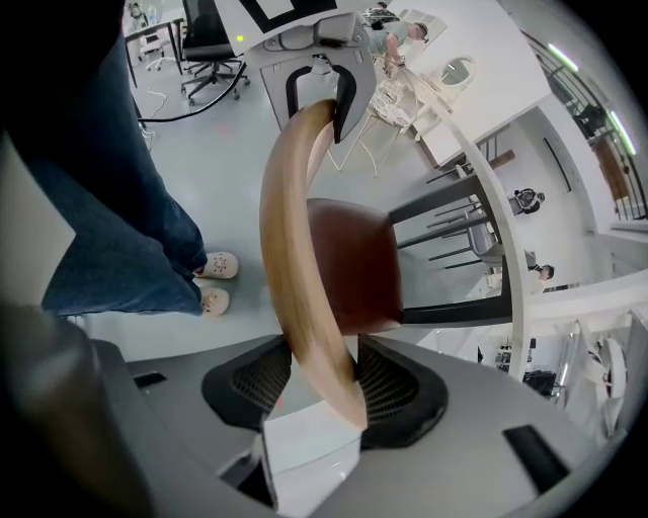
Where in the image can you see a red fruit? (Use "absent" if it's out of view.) absent
